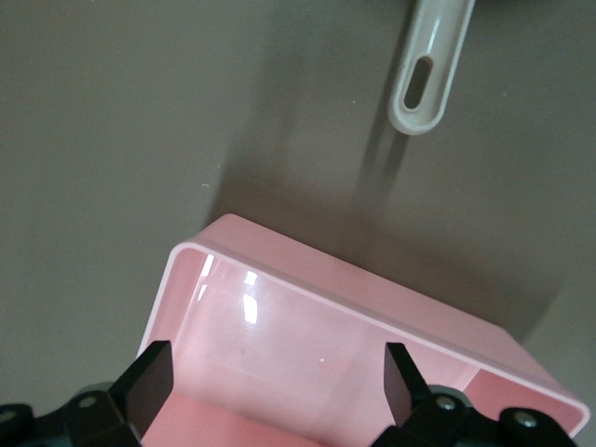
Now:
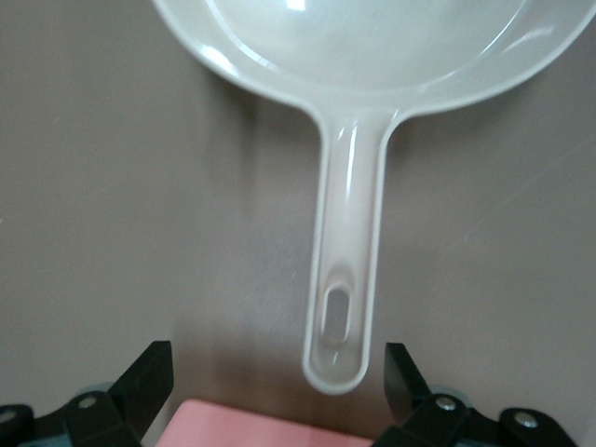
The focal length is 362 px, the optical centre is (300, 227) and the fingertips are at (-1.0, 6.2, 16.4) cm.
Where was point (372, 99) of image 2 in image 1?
out of view
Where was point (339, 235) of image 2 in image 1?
[435, 22]
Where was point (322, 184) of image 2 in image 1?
out of view
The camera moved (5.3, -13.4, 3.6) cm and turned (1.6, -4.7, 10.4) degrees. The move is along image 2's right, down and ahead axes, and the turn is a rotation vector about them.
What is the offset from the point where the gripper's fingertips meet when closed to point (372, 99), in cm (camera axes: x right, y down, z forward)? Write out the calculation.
Match in image 1: out of view, so can't triangulate
Depth ≈ 19.8 cm
Right of the camera = (x - centre x) * depth / focal length = (372 - 300) * 19.8 / 362 = 3.9 cm
Down from the camera = (y - centre y) * depth / focal length = (99 - 227) * 19.8 / 362 = -7.0 cm
From the fingertips = (right, down, depth) - fingertips = (3.9, -7.0, 19.8) - (-1.0, 6.2, 16.4) = (4.9, -13.2, 3.4) cm
If I closed now, would that point be between the fingertips? no
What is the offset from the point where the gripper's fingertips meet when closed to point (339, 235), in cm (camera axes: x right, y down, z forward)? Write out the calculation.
Match in image 1: (435, 22)
Lens distortion: small
Corrected for the turn = (435, 22) rotated by (-1.6, 4.7, -10.4) degrees = (428, 5)
Disparity in y = 5 - 235 = -230 px
Pixels from centre = 5 - 227 = -222 px
Depth = (focal length * move down - pixels from centre * move ahead) / disparity = (362 * (-13.4) - (-222) * 3.6) / (-230) = (-4850.8 - (-799.2)) / (-230) = -4051.6 / (-230) = 17.6 cm
Right of the camera = (x - centre x) * depth / focal length = (339 - 300) * 17.6 / 362 = 1.9 cm
Down from the camera = (y - centre y) * depth / focal length = (235 - 227) * 17.6 / 362 = 0.4 cm
From the fingertips = (right, down, depth) - fingertips = (1.9, 0.4, 17.6) - (-1.0, 6.2, 16.4) = (2.9, -5.8, 1.2) cm
If I closed now, would that point be between the fingertips? no
